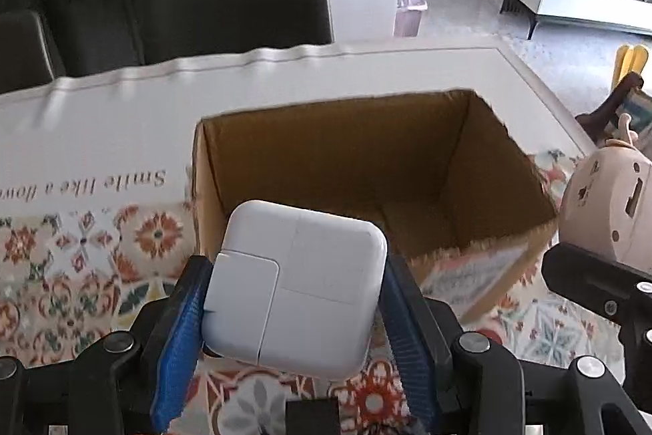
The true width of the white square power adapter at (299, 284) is 4.2 cm.
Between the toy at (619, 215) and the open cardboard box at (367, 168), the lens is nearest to the toy.
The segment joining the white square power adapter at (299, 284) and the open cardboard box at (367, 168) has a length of 27.5 cm.
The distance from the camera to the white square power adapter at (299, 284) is 9.9 cm.
